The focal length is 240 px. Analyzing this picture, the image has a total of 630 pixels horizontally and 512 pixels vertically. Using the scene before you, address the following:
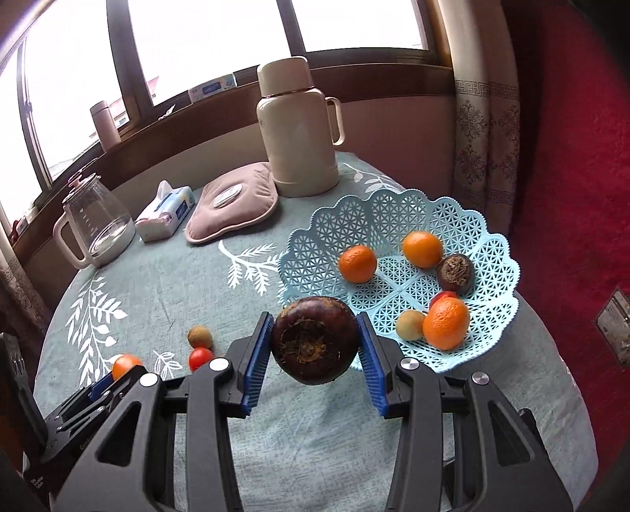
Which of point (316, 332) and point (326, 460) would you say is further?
point (326, 460)

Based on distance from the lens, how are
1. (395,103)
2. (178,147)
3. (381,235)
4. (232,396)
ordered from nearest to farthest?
(232,396), (381,235), (178,147), (395,103)

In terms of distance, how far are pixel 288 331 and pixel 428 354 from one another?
4.81 inches

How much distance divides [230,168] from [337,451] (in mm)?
667

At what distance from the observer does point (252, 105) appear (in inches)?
20.84

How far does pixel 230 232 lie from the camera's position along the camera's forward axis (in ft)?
1.192

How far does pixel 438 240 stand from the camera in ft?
0.742

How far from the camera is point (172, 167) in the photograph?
56.1 cm

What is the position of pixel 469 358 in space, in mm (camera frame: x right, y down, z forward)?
(100, 63, 120)

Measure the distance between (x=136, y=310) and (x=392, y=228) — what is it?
0.372 meters

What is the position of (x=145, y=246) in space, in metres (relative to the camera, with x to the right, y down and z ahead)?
(-0.337, -0.024, 0.406)

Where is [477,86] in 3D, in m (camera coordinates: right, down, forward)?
(0.522, -0.546, 0.479)

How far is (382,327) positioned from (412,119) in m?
0.737

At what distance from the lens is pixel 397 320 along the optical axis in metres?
0.188

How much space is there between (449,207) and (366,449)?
0.828ft

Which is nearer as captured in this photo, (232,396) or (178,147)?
(232,396)

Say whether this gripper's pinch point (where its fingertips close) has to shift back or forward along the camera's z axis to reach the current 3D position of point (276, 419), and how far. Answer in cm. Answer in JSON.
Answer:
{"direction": "forward", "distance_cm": 3.3}

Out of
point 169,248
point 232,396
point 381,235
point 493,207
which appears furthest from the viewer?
point 493,207

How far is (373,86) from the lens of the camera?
566 millimetres

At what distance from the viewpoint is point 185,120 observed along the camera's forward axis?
49.7 cm

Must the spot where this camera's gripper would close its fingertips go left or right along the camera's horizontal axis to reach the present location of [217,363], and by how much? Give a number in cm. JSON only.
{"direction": "left", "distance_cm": 3.4}

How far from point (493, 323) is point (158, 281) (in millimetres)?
415

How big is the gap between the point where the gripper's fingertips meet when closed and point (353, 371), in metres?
0.084

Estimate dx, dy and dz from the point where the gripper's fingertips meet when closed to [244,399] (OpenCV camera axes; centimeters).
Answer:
(-2.2, 0.8, -6.4)

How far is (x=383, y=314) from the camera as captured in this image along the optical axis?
21.5 cm

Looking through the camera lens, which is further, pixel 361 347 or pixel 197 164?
pixel 197 164

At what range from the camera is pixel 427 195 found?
0.858m
